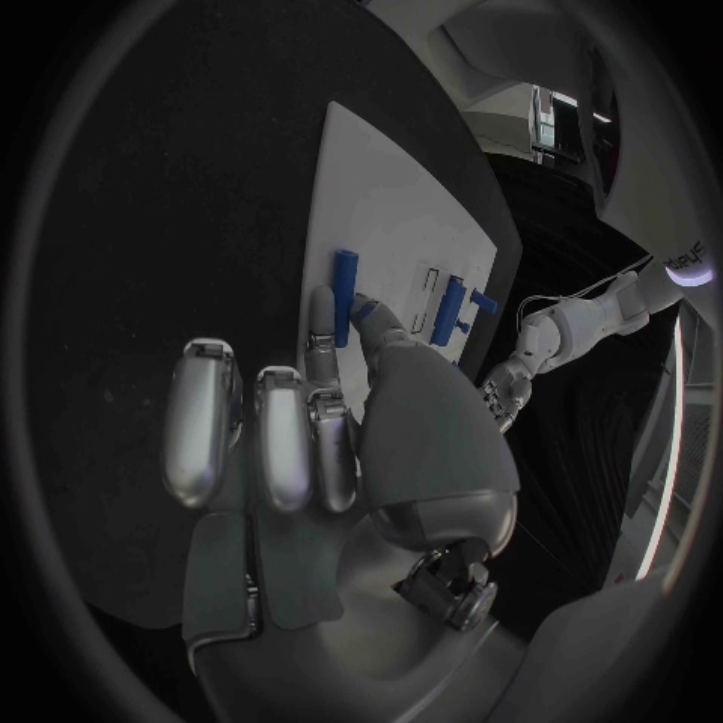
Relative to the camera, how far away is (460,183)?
175 millimetres

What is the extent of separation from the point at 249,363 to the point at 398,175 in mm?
145

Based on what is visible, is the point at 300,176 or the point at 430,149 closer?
the point at 300,176

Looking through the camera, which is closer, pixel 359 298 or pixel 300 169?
pixel 300 169

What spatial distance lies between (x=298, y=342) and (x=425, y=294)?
0.13 meters

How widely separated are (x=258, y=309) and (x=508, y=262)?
2.010 ft

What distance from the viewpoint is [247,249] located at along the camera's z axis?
0.283 ft

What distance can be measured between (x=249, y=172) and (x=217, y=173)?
1.5 cm

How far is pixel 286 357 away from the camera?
130 millimetres

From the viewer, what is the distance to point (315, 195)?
0.09 metres

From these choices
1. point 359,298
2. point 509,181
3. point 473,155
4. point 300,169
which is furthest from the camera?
point 509,181

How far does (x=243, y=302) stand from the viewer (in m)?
0.10

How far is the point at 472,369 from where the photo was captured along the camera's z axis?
0.57 m

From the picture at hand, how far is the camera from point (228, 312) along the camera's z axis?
0.09 m

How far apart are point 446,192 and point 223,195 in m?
0.19

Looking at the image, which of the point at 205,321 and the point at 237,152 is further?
the point at 205,321

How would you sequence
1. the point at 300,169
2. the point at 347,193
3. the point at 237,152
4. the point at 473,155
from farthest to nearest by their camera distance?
1. the point at 473,155
2. the point at 347,193
3. the point at 300,169
4. the point at 237,152

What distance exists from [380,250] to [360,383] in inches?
3.95

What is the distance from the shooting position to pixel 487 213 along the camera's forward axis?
0.24 meters

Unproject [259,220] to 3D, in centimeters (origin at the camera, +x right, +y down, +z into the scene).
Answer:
(-4.7, -5.5, 8.4)

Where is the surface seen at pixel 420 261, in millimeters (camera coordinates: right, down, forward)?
(61, -75, 178)

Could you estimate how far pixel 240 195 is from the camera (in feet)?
0.24

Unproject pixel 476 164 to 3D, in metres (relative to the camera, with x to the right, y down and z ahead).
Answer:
(0.151, -0.196, 0.182)
